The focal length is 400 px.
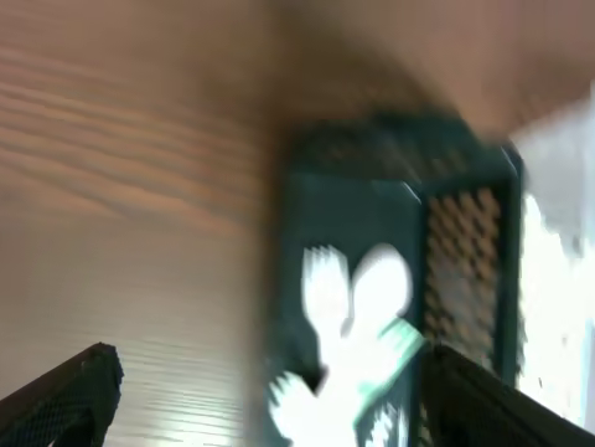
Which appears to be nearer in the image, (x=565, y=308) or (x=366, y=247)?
(x=366, y=247)

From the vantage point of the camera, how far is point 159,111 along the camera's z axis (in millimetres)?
260

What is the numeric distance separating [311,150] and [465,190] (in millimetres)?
102

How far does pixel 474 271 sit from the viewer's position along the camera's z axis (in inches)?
9.79

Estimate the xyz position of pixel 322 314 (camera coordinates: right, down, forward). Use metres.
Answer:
(0.017, 0.063, 0.279)

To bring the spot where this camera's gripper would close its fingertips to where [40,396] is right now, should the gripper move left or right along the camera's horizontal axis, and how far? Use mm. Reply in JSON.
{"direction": "left", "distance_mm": 36}

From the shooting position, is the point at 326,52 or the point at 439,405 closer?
the point at 439,405

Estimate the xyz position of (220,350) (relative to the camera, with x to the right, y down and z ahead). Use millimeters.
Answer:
(-52, 84, 264)

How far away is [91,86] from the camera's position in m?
0.251

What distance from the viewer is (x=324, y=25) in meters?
0.288

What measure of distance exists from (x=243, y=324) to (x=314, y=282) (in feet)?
0.183

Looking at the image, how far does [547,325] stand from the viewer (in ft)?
1.024

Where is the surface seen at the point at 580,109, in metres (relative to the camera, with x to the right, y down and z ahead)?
(0.222, -0.089, 0.333)

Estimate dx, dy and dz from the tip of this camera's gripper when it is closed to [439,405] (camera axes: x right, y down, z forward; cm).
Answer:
(3.8, 0.4, -1.0)

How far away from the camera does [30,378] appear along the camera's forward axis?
9.34 inches

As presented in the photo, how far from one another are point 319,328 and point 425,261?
0.088m

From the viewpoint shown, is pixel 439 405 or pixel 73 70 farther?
pixel 73 70

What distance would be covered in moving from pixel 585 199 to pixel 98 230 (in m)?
0.361

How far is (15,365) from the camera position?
235 millimetres

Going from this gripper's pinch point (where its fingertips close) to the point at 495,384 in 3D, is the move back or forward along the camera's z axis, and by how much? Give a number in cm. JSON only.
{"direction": "back", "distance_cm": 2.2}

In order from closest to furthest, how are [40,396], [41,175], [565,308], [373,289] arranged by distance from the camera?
1. [40,396]
2. [41,175]
3. [373,289]
4. [565,308]

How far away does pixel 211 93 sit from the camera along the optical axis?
26.8cm

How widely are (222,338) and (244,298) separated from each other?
0.030 meters

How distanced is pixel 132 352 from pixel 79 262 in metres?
0.066

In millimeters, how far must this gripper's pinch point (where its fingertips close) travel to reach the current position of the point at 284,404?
198

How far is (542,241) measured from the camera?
12.36 inches

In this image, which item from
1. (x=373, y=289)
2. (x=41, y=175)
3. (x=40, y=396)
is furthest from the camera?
(x=373, y=289)
